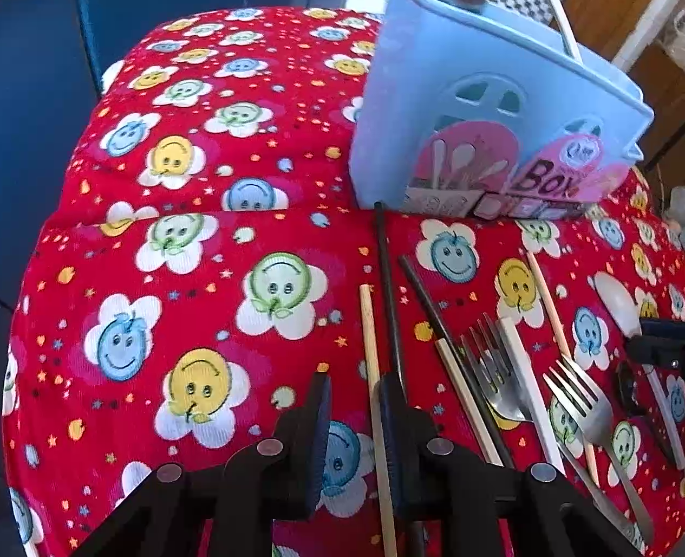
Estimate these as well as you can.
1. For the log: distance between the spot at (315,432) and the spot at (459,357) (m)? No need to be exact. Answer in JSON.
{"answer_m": 0.08}
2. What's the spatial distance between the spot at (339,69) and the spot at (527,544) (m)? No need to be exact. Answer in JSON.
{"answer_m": 0.30}
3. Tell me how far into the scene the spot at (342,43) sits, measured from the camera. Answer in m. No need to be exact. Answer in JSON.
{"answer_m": 0.26}
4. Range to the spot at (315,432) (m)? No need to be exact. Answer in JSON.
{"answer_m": 0.08}
